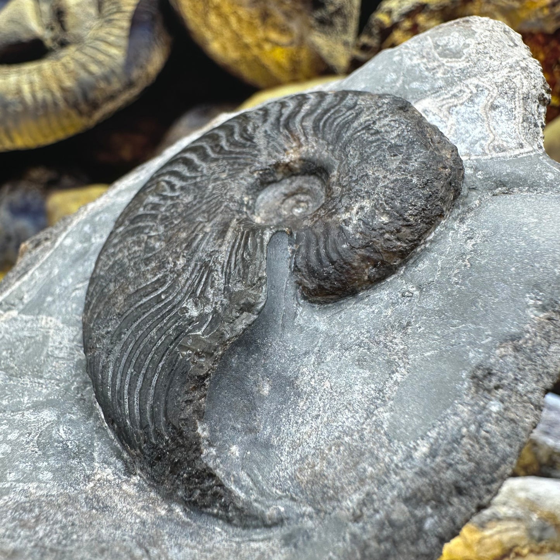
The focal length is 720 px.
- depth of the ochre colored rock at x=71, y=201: 16.2 centimeters.
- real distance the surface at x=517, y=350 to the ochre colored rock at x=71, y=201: 10.8 centimeters.
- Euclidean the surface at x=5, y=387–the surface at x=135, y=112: 8.1 centimeters.
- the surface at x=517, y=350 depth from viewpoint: 9.0 centimeters.
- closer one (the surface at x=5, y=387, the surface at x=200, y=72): The surface at x=5, y=387.
